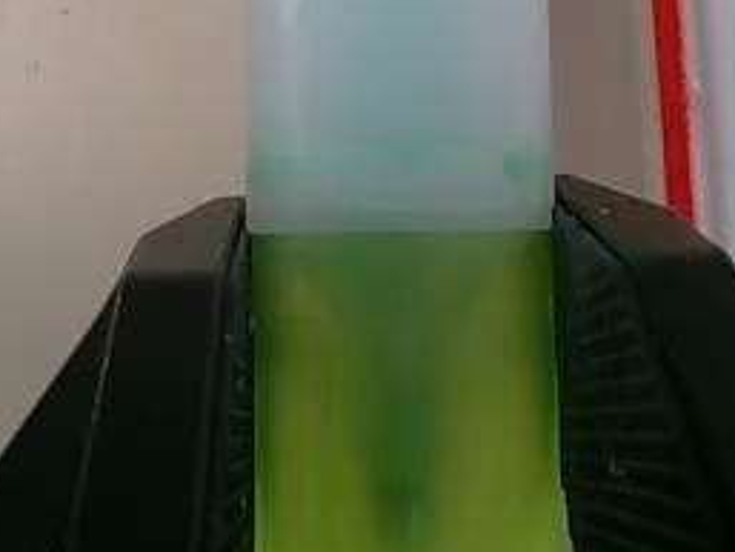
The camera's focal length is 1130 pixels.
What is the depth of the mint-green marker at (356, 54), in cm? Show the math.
Actual size ~ 2.3 cm
Edges: (252, 57), (543, 51)
Size in pixels = sqrt((543 - 252)**2 + (57 - 51)**2) = 291 px
Distance from the camera = focal length * actual size / size in pixels = 1130 * 2.3 / 291 = 8.9 cm
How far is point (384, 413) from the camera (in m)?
0.09
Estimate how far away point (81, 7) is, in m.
0.15
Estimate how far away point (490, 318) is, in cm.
8.7
